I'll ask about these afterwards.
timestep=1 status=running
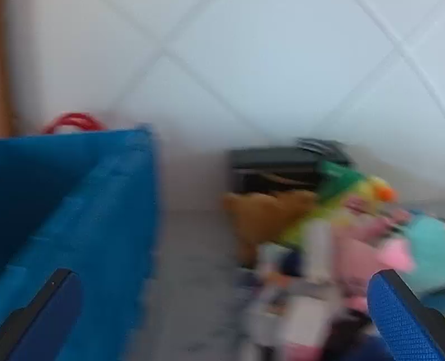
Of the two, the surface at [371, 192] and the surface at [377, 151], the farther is the surface at [377, 151].
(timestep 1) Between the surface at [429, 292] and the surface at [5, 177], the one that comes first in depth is the surface at [429, 292].
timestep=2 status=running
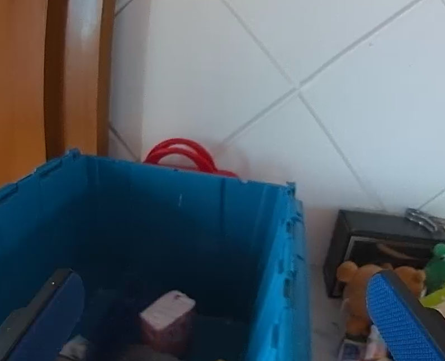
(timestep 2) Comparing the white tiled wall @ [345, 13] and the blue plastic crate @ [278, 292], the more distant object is the white tiled wall.
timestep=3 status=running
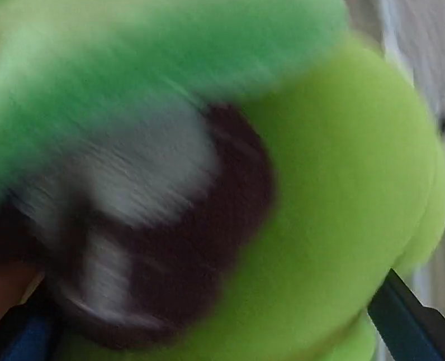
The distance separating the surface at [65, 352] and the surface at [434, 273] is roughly 6.5 inches.
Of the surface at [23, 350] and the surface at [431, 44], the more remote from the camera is the surface at [431, 44].
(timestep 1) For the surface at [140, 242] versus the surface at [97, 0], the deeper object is the surface at [97, 0].
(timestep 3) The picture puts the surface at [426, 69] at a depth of 7.1 inches.
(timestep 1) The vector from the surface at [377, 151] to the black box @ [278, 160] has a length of 12.1 inches.
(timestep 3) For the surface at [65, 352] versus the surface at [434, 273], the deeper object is the surface at [434, 273].
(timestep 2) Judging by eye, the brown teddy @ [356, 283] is 23.0 inches from the camera.
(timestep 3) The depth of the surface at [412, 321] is 3.0 inches.
